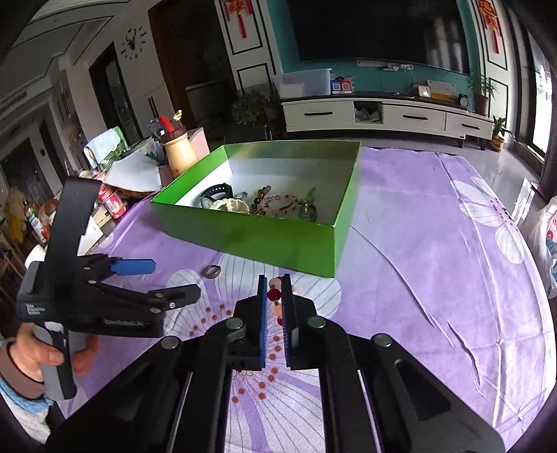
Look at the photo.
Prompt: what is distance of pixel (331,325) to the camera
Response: about 2.9 inches

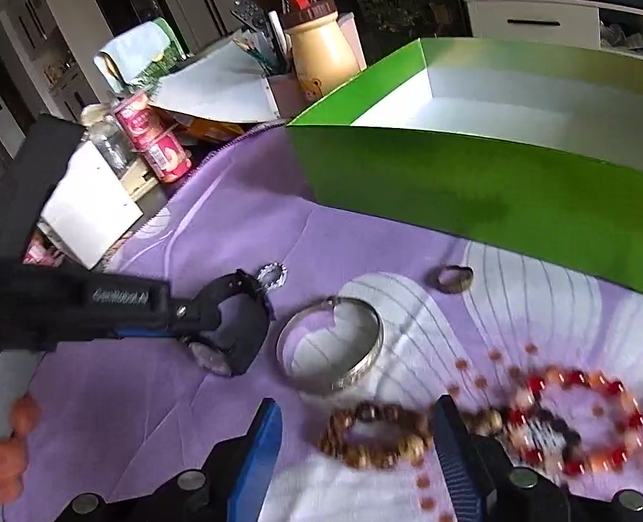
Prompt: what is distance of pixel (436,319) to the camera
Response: about 7.6 inches

